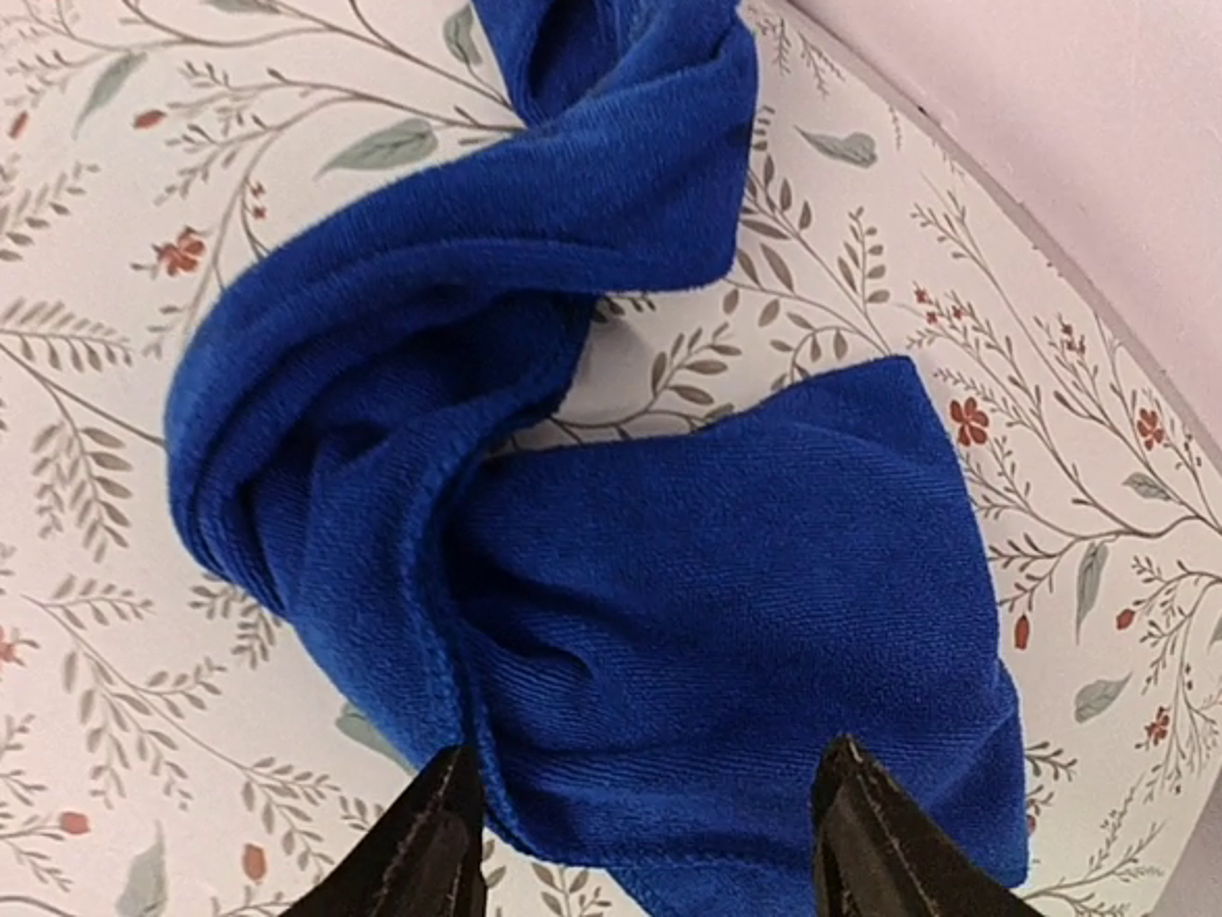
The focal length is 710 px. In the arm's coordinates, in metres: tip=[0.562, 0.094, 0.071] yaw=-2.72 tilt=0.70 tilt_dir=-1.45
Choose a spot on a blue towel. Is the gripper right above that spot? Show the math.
Blue towel: pixel (651, 620)
Where the gripper would land: (591, 713)
Offset right in the picture ≈ 0.013 m
Offset up in the picture ≈ 0.020 m
Picture right, in the arm's axes = (cos(yaw), sin(yaw)) = (cos(-2.72), sin(-2.72)) = (-0.912, -0.409)
Picture up, in the arm's axes = (-sin(yaw), cos(yaw)) = (0.409, -0.912)
Move = offset right × picture right + offset up × picture up = 0.013 × (-0.912, -0.409) + 0.020 × (0.409, -0.912) = (-0.004, -0.024) m
New position = tip + move = (0.562, 0.094) + (-0.004, -0.024) = (0.558, 0.070) m
Length of the move = √((-0.004)² + (-0.024)²) = 0.024 m
Lined up (within 0.02 m)? 0.024 ≥ 0.02, so no
